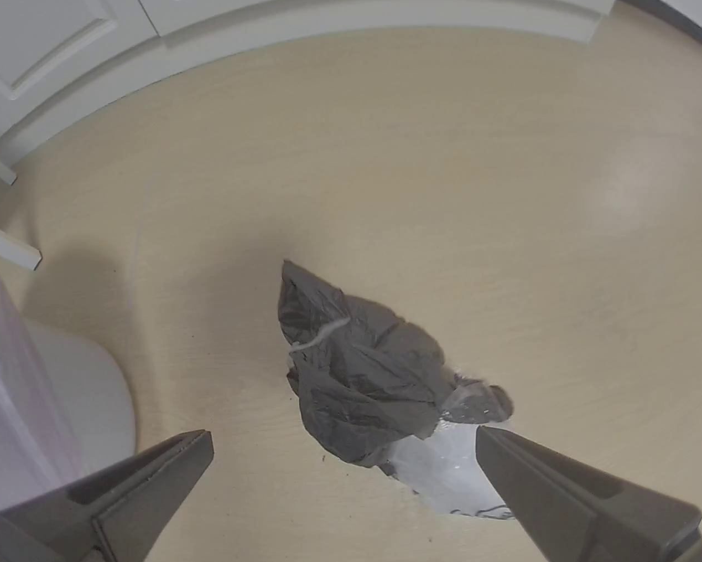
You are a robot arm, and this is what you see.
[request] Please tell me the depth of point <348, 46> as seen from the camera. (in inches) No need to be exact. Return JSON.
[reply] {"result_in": 15}
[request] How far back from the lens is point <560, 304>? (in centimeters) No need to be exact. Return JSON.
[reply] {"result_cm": 23}
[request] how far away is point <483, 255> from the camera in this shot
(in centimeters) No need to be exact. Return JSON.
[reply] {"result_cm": 25}
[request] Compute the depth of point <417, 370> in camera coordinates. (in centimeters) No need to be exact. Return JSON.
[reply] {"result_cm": 14}
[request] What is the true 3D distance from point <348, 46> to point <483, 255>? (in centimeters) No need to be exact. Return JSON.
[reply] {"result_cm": 39}
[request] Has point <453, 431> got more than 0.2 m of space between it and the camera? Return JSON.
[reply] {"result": false}
